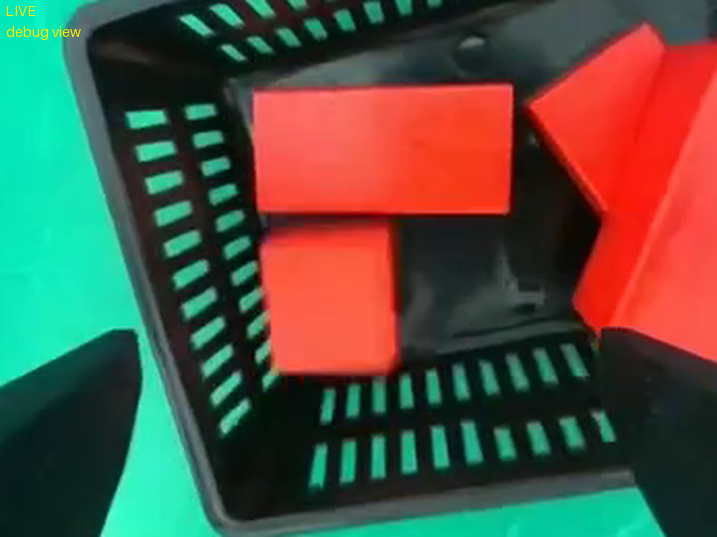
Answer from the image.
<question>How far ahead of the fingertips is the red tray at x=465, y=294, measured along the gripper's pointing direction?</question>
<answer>around 0.070 meters</answer>
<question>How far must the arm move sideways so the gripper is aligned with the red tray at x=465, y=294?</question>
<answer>0.032 meters to the right</answer>
